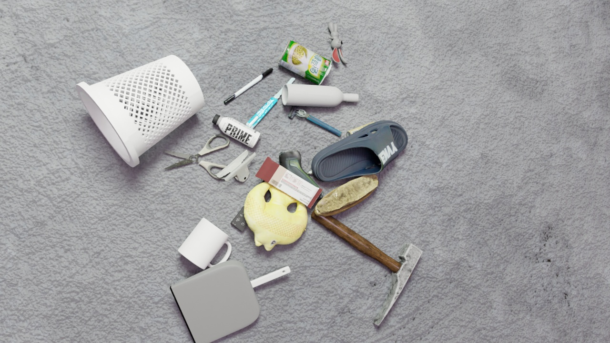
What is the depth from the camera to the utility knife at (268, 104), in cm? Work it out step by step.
Edges: (293, 77), (248, 127)
Real size parallel to the image plane: about 16.6 cm
Size in the image = sqrt((293 - 248)^2 + (127 - 77)^2) = 67 px
Focal length: about 440 px
Distance from the camera = focal length * real size / size in the image = 440 * 16.6 / 67 = 109.0 cm
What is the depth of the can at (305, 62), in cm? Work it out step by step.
Edges: (283, 51), (328, 74)
Real size parallel to the image plane: about 12.4 cm
Size in the image = sqrt((328 - 283)^2 + (74 - 51)^2) = 51 px
Distance from the camera = focal length * real size / size in the image = 440 * 12.4 / 51 = 107.0 cm
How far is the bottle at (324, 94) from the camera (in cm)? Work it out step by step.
Edges: (281, 94), (359, 98)
Real size parallel to the image plane: about 19.5 cm
Size in the image = sqrt((359 - 281)^2 + (98 - 94)^2) = 78 px
Distance from the camera = focal length * real size / size in the image = 440 * 19.5 / 78 = 110.0 cm
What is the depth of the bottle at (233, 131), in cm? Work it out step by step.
Edges: (213, 118), (258, 141)
Real size parallel to the image plane: about 12.1 cm
Size in the image = sqrt((258 - 213)^2 + (141 - 118)^2) = 51 px
Distance from the camera = focal length * real size / size in the image = 440 * 12.1 / 51 = 104.4 cm
